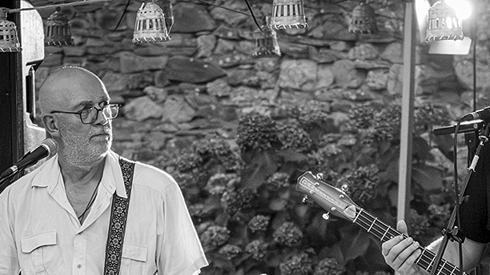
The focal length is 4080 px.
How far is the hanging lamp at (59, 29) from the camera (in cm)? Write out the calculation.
Edges: (59, 7), (59, 46)
Physical size ≈ 12.5 cm
Size in pixels = 46 - 7 = 39 px
Depth = focal length · physical size / size in pixels = 4080 · 12.5 / 39 = 1307.7 cm
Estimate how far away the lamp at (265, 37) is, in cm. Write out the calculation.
Edges: (267, 16), (267, 57)
Physical size ≈ 13.5 cm
Size in pixels = 57 - 16 = 41 px
Depth = focal length · physical size / size in pixels = 4080 · 13.5 / 41 = 1343.4 cm
